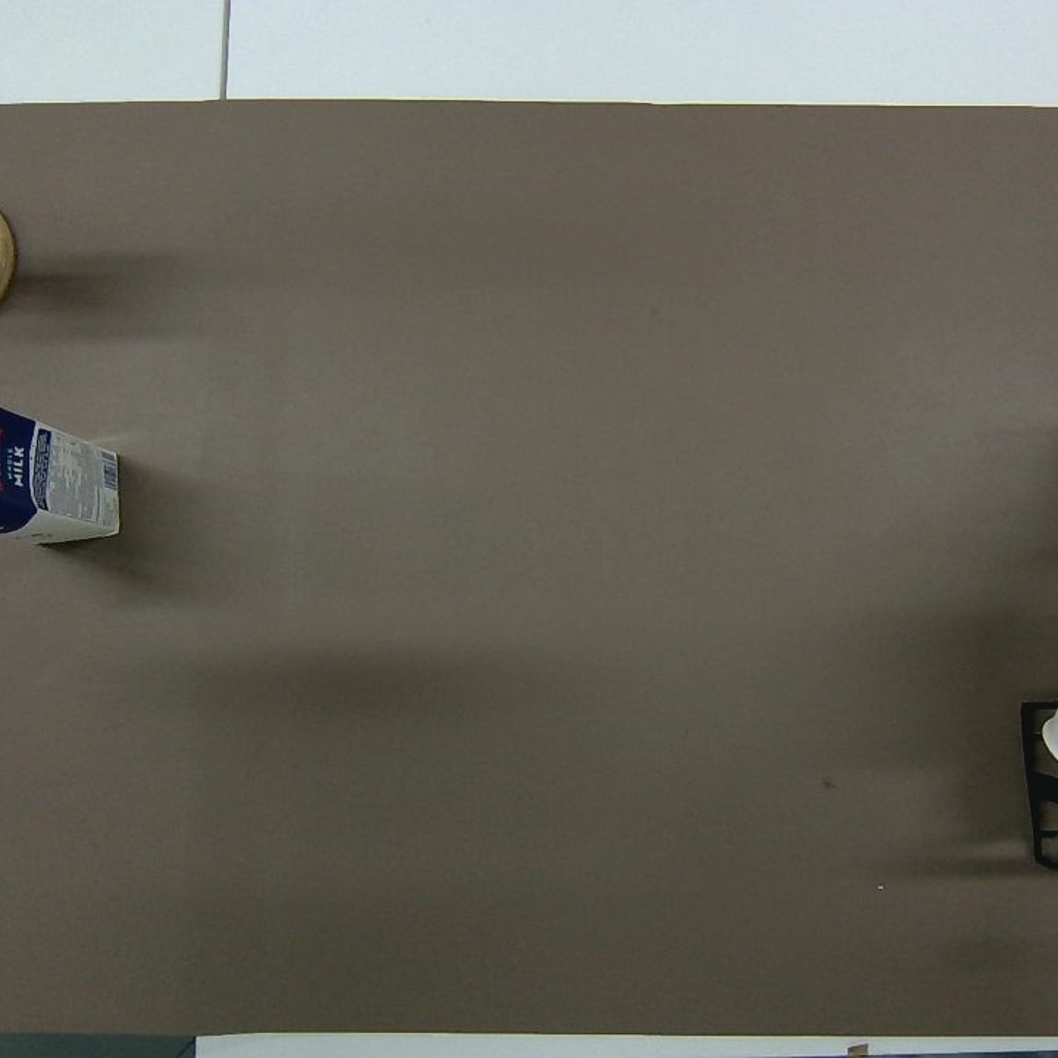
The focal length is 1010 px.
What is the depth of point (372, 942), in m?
0.815
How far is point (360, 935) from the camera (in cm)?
81.7
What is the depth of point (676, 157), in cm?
89.0
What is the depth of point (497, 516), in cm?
85.5
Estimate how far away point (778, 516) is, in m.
0.854
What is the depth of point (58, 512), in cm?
77.1
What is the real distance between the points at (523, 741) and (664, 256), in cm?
43.5
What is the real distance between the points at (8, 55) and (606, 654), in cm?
76.8
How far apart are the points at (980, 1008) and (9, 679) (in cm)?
84.5
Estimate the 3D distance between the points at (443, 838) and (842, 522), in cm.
42.5
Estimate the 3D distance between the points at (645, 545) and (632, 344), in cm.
17.7
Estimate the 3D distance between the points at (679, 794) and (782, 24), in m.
0.689
